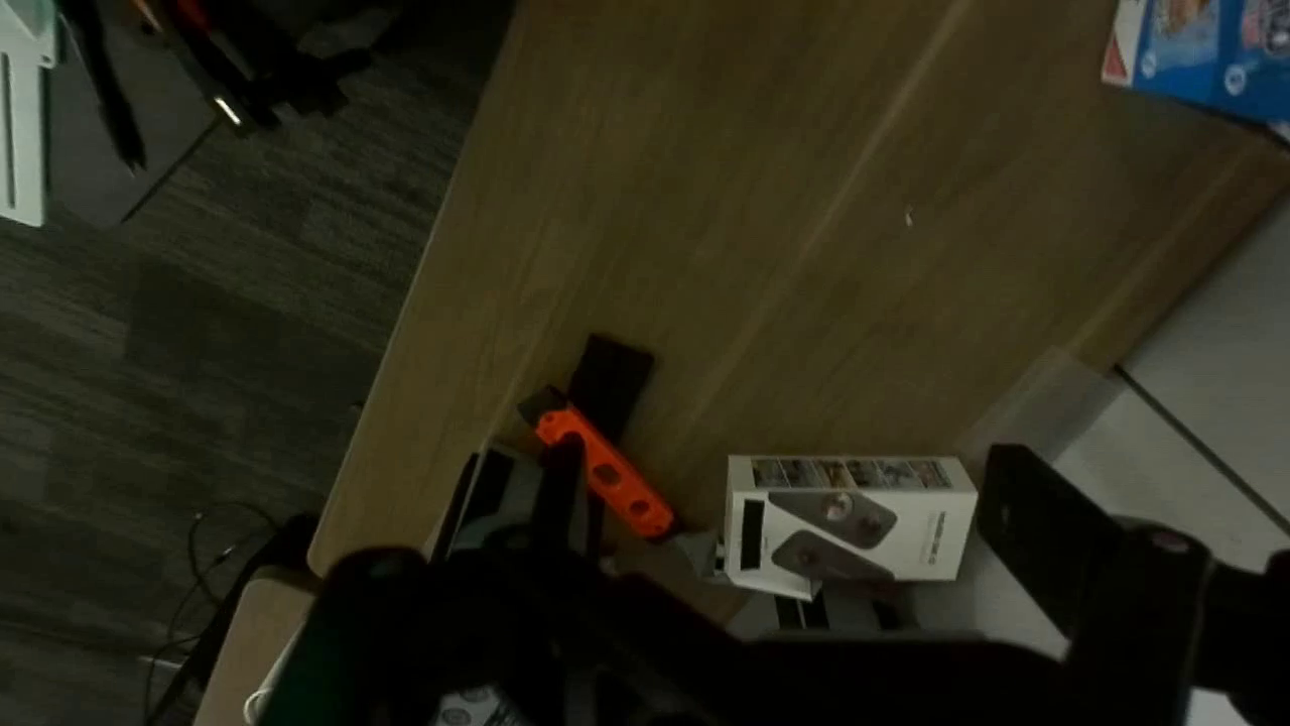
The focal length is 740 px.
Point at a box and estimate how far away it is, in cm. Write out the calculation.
Pixel: (834, 517)
Endpoints: (850, 578), (851, 457)
Span in pixels = √((851 - 850)² + (578 - 457)²) = 121 px
True span ≈ 12.6 cm
Distance from the camera = focal length × true span / span in pixels = 740 × 12.6 / 121 = 77.1 cm
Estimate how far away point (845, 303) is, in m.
0.673
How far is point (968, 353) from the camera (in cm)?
70.0
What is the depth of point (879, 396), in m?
0.723
